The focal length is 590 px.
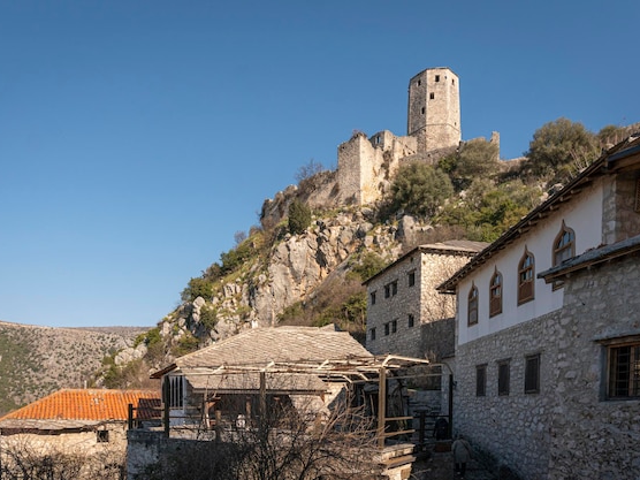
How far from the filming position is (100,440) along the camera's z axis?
83.5 ft

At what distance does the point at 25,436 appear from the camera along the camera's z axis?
23983mm

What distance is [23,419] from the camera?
2465 cm

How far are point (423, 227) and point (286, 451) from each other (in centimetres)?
3371

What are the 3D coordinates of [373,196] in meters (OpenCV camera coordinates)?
(4.90, -4.01, 54.62)

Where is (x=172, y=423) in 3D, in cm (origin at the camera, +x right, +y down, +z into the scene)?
(-555, 686, 2215)

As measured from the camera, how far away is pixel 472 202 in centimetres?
4406

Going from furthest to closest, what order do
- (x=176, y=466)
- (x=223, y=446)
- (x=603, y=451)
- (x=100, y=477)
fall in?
(x=100, y=477) > (x=176, y=466) > (x=223, y=446) > (x=603, y=451)

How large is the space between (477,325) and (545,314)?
16.8ft

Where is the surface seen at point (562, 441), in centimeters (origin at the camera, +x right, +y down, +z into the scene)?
(365, 304, 904)

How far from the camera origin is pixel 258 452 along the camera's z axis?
12.3 m

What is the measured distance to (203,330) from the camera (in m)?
50.2

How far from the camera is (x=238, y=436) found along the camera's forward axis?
13074mm

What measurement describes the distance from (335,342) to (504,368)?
699 centimetres

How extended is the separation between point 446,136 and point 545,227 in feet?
147

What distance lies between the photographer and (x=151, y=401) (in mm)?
28861

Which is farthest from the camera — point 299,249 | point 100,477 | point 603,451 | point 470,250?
point 299,249

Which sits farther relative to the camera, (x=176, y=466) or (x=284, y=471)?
(x=176, y=466)

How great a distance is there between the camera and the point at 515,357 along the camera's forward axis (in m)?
15.5

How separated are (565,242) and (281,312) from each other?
3767 cm

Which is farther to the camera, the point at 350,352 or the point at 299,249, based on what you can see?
the point at 299,249

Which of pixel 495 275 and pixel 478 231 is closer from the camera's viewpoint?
pixel 495 275

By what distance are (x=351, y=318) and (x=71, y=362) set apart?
46.6 metres
